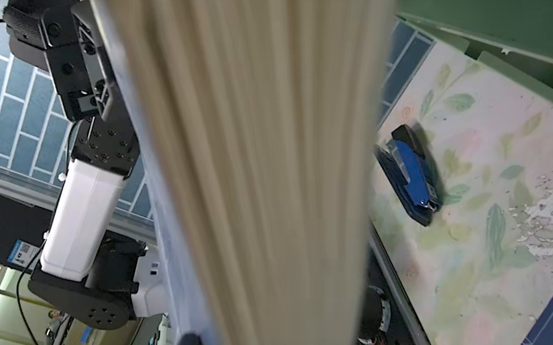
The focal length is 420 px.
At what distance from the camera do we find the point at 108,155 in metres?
0.337

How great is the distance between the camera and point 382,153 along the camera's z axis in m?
0.667

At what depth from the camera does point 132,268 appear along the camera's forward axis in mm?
505

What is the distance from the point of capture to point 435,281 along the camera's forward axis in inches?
21.63

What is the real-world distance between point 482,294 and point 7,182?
0.779 meters

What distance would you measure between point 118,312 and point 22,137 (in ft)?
1.411

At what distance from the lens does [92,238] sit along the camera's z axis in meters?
0.410

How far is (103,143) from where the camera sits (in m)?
0.328

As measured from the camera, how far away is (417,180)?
1.930ft

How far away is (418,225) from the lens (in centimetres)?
60.0

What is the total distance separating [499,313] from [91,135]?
16.85 inches

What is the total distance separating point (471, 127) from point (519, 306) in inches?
8.27

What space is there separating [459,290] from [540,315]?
9.9 cm

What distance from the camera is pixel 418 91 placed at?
26.81 inches

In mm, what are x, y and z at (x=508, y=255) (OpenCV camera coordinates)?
(237, 76, 476)

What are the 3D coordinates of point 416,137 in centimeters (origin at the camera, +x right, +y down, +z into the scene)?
(20.7, -5.4, 65.4)

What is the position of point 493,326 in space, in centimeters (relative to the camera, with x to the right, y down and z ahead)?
(21.5, 14.0, 47.0)

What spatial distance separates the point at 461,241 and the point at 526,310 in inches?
3.95
